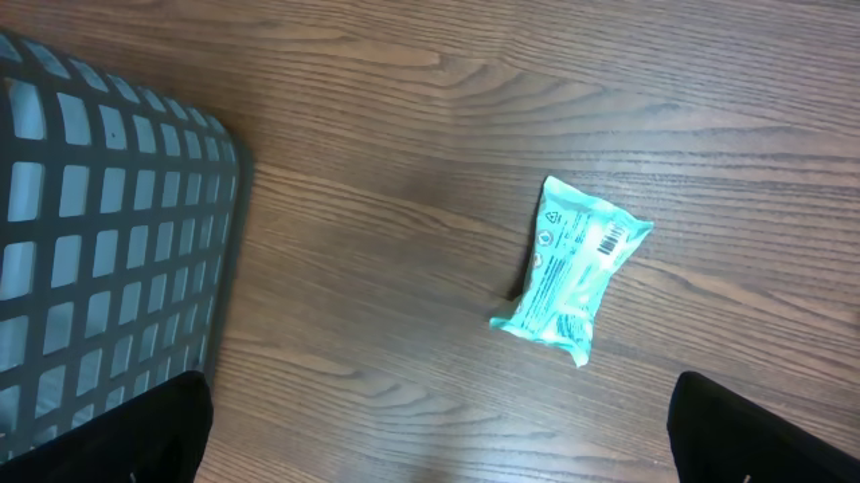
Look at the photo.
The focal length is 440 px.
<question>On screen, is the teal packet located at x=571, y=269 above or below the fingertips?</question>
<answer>above</answer>
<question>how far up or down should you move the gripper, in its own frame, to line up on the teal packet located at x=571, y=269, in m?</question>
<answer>down by 0.090 m</answer>
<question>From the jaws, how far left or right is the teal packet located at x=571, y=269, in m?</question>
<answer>right by 0.105 m</answer>
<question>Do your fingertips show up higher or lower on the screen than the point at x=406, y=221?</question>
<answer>lower</answer>
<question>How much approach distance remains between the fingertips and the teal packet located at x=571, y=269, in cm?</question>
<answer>21.6 cm</answer>
